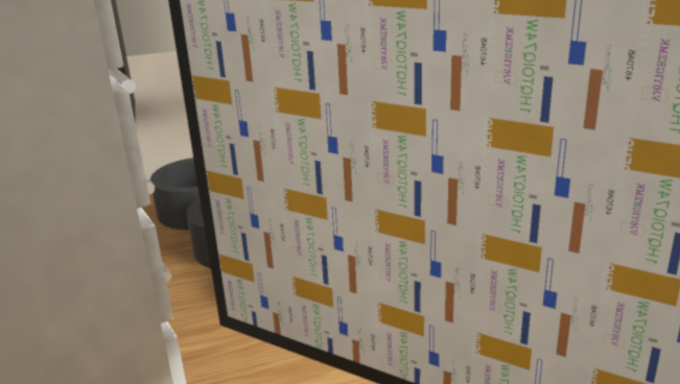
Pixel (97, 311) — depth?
Roughly 15.8 inches from the viewpoint.
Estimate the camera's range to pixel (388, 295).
About 13.8 inches from the camera.
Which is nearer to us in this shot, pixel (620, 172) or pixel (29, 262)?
Pixel (620, 172) is nearer the lens.
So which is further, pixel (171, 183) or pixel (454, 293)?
Pixel (171, 183), it's more distant.
